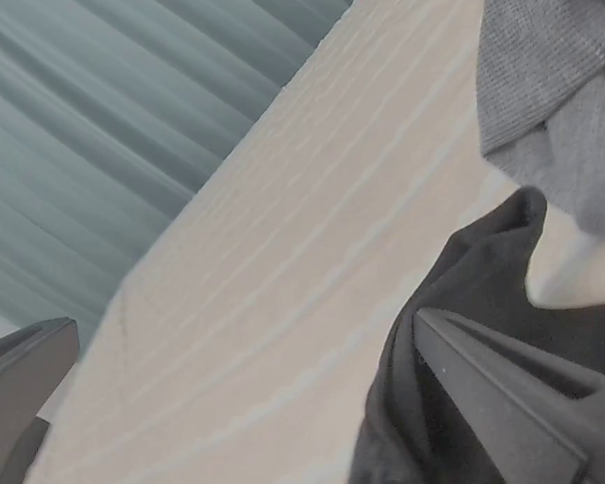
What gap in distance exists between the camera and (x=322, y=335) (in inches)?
11.96

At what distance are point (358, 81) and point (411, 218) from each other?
1.094ft

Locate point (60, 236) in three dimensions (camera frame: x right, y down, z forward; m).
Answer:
(-1.196, 0.029, 1.587)

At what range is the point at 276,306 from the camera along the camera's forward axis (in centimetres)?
38.5

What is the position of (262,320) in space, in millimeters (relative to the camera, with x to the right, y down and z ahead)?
(-40, 83, 391)

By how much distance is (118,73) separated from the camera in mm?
1153

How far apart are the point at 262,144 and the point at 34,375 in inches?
30.93

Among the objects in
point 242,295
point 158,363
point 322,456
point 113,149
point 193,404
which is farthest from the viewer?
point 113,149

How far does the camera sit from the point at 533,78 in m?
0.162

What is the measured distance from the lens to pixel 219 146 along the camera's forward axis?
137.3 cm

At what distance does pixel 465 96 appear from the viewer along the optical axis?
0.296m

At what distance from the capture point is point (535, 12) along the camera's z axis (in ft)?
0.469

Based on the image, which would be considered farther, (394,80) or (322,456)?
(394,80)

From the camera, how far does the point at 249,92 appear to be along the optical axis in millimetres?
1257

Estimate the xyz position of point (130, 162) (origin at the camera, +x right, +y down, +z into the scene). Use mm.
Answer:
(-716, -309, 1379)

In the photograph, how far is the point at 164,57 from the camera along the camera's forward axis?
114.1 cm

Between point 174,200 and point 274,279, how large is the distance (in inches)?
47.89

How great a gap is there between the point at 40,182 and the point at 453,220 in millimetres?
1756

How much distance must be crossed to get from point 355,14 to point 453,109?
60.7cm

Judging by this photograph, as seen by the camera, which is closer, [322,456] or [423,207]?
[322,456]

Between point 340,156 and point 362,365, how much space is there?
27.3cm

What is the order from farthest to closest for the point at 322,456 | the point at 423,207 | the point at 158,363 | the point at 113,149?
the point at 113,149 > the point at 158,363 > the point at 423,207 > the point at 322,456

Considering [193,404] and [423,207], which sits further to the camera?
[193,404]
